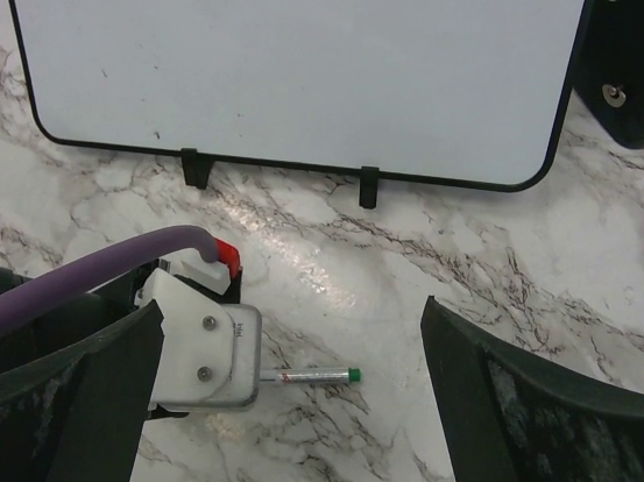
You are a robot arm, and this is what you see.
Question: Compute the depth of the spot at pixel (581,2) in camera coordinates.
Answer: 270 millimeters.

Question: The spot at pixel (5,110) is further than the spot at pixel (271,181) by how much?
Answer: 71 millimeters.

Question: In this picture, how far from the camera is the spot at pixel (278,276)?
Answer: 353 millimeters.

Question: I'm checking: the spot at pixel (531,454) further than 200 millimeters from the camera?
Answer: No.

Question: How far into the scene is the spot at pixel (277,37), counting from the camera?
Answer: 319 millimeters.

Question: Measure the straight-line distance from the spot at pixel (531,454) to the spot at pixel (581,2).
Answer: 282 millimeters.

